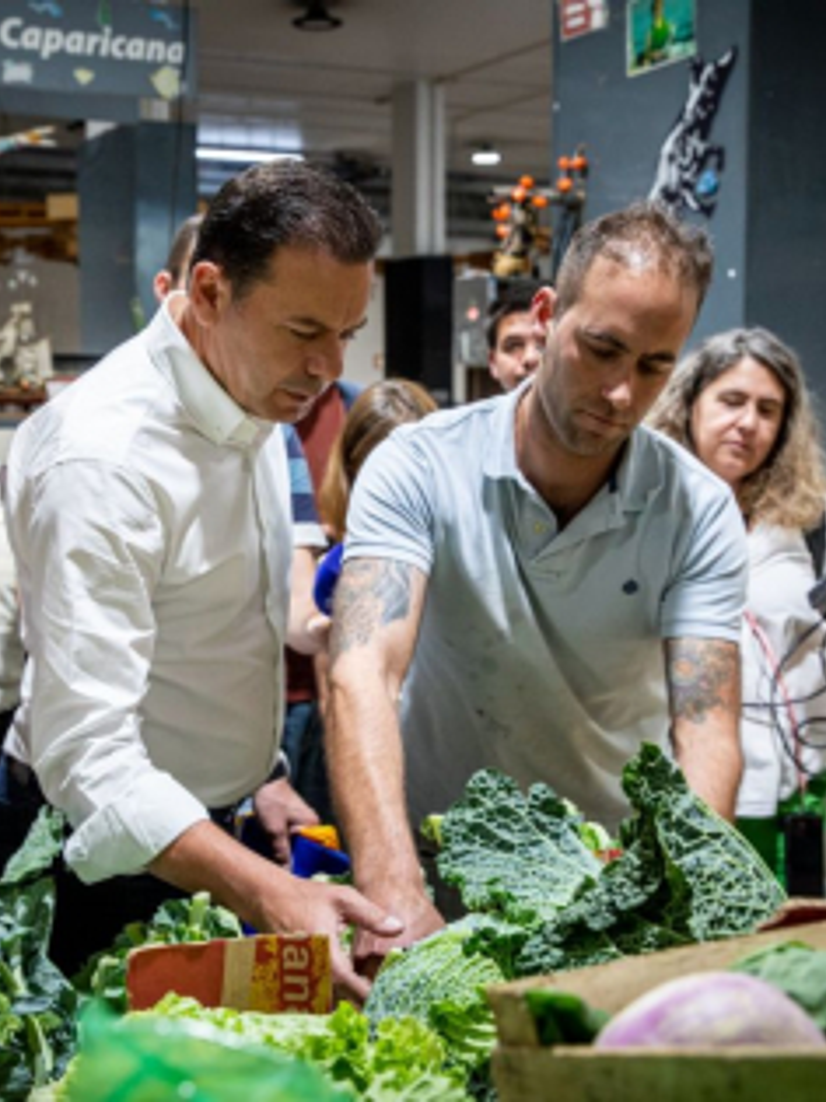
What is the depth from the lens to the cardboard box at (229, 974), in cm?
123.2
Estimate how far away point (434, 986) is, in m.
1.146
